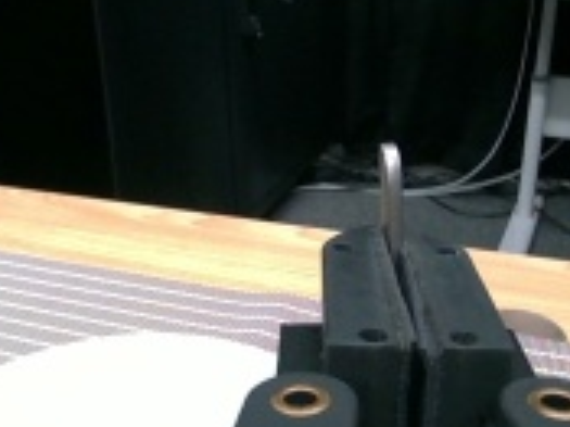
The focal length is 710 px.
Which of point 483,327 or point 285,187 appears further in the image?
point 285,187

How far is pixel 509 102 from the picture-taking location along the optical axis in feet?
6.315

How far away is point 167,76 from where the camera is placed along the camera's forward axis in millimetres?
1538

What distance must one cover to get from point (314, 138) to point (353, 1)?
407 millimetres

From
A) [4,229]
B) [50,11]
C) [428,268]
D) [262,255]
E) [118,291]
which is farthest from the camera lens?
[50,11]

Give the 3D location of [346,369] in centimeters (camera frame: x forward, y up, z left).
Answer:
(7.8, -1.7, -0.7)

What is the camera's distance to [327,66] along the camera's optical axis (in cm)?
207.1

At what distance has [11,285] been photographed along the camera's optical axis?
42.8 centimetres

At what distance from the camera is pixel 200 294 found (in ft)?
1.326

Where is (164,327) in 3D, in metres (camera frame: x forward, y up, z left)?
(0.377, -0.061, 0.063)

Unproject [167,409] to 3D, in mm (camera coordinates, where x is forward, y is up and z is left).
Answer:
(309, -86, 51)

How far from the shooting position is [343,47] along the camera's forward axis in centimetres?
210.8

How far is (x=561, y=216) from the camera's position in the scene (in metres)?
1.790

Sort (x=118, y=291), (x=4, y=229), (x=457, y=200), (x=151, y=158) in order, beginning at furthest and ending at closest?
1. (x=457, y=200)
2. (x=151, y=158)
3. (x=4, y=229)
4. (x=118, y=291)

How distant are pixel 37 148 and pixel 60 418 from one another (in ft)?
4.414

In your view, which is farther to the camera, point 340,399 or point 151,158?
point 151,158

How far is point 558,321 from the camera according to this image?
358 millimetres

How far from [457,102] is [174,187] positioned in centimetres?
86.1

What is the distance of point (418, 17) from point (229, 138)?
72.7 cm

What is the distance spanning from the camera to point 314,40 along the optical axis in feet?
6.402

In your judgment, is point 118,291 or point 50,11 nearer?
point 118,291

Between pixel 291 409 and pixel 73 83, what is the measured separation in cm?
149.0

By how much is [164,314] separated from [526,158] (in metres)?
1.482
